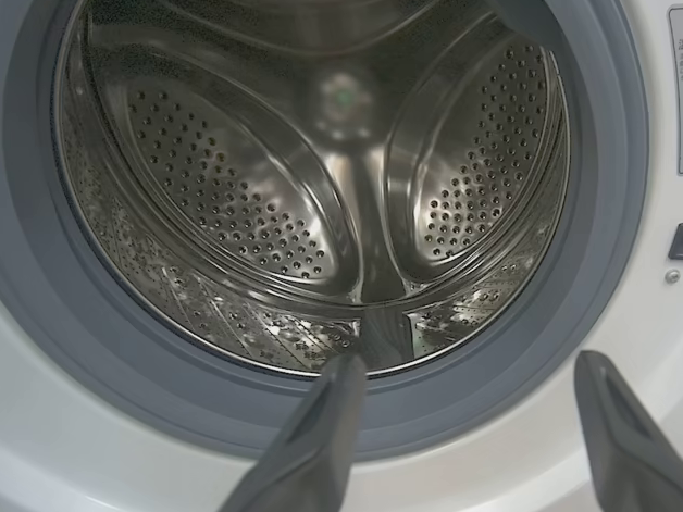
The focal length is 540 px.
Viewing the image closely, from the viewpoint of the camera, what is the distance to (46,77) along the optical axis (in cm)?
26.9

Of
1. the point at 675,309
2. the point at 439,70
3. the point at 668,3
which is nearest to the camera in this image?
the point at 668,3

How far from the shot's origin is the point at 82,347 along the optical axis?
305mm

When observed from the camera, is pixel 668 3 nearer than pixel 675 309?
Yes

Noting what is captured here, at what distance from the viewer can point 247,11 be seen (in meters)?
0.496

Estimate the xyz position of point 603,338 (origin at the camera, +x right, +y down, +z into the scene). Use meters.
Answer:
(0.159, 0.051, 0.298)

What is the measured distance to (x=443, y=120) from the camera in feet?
1.727

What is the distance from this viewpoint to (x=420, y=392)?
0.343m

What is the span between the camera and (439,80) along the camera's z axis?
0.506 meters

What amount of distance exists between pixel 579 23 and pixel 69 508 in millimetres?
384

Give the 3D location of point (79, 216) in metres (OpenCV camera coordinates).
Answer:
(-0.139, -0.020, 0.326)

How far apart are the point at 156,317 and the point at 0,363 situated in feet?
0.276

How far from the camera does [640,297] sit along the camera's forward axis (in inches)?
11.20

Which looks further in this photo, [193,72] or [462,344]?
[193,72]

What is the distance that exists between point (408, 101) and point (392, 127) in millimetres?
36

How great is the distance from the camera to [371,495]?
0.358m

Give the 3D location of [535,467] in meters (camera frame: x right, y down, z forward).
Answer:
(0.132, 0.148, 0.342)

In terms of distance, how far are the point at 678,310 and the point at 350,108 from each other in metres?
0.374

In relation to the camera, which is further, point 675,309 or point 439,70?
point 439,70

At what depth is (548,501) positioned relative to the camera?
13.11 inches

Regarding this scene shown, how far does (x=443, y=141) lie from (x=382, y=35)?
0.116 m

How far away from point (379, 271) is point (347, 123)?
175 millimetres

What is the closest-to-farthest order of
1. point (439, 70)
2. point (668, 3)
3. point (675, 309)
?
point (668, 3) → point (675, 309) → point (439, 70)
